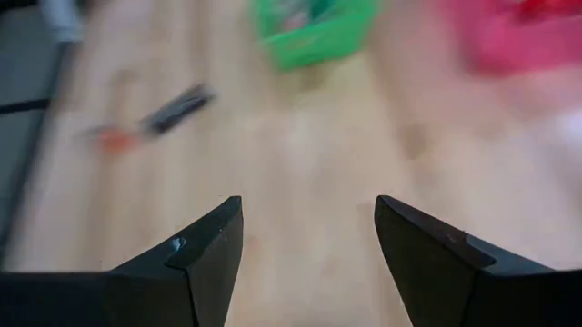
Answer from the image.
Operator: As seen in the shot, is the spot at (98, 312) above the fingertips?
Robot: No.
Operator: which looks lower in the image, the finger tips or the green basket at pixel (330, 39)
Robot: The finger tips.
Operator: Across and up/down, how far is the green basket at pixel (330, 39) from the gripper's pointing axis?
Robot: Right 1.2 inches and up 2.6 inches.
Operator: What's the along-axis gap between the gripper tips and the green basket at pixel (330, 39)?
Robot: 8.6 inches.
